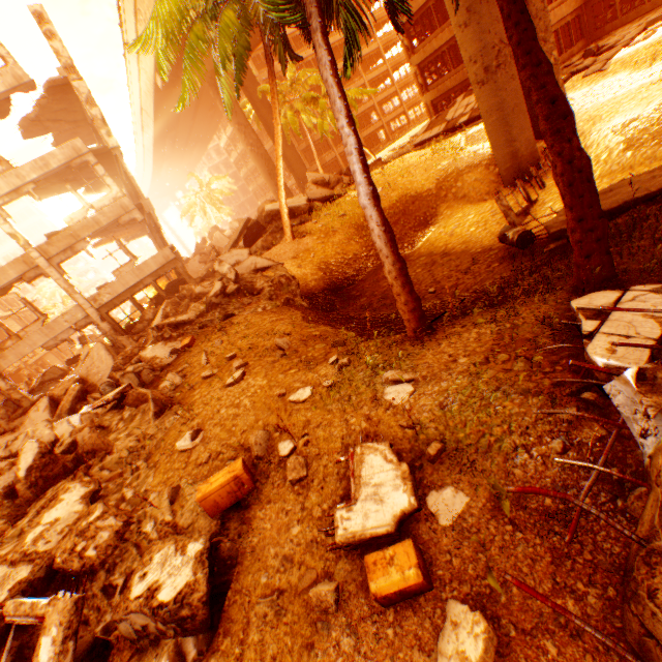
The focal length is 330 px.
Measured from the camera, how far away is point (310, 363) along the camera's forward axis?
699 cm

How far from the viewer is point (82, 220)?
1630cm

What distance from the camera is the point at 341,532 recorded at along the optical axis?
11.7ft

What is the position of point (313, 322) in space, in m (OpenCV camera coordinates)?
(-0.54, -0.28, 10.48)

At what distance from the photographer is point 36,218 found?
67.6 meters

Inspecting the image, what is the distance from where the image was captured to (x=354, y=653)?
9.59 ft

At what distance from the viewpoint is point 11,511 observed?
7102 mm

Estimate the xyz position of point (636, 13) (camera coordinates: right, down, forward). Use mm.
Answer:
(19580, -20309, 21203)

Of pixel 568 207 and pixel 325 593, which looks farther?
pixel 568 207

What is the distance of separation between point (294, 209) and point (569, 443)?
1838 cm

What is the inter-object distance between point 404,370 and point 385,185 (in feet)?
56.4

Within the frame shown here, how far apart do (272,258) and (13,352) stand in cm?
1310

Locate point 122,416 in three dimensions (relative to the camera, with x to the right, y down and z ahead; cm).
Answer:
(-572, 234, 909)

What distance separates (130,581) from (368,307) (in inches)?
363

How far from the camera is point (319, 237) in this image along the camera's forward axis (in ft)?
58.1

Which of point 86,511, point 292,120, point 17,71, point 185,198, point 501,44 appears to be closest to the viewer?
point 86,511

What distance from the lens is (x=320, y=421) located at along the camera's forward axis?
208 inches

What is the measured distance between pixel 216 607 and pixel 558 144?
24.9 ft

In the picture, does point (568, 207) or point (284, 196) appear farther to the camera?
point (284, 196)

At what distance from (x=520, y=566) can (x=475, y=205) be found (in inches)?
640

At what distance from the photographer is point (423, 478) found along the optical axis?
377 cm

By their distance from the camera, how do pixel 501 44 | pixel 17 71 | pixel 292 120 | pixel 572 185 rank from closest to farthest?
pixel 572 185, pixel 501 44, pixel 17 71, pixel 292 120
